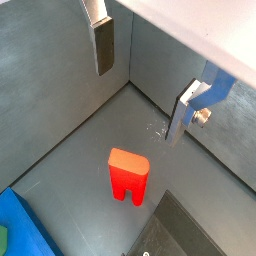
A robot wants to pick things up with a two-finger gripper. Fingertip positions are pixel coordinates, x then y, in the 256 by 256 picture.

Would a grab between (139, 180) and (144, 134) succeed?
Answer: No

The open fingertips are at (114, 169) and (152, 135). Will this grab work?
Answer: No

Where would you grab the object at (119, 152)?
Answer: [[126, 202], [130, 150]]

